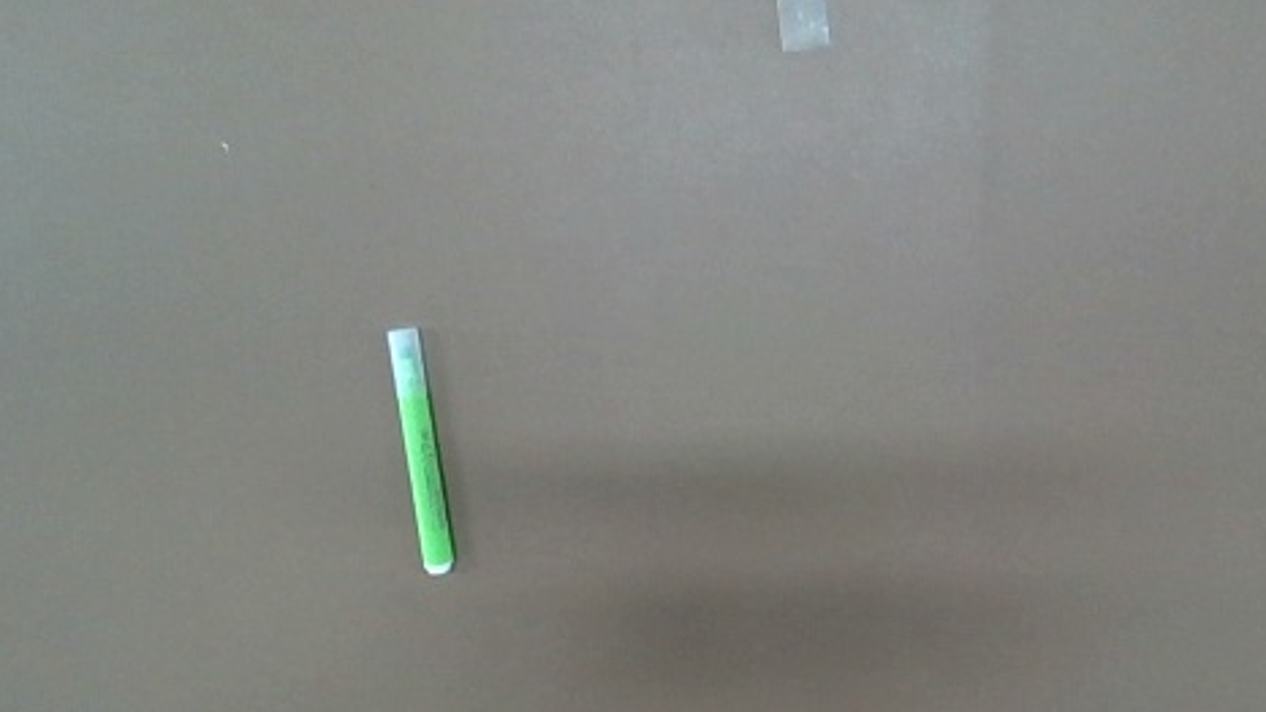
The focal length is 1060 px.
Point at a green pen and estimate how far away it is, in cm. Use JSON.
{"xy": [408, 343], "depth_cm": 54.7}
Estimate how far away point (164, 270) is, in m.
0.551
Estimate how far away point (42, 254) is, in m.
0.552
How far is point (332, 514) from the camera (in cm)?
56.8
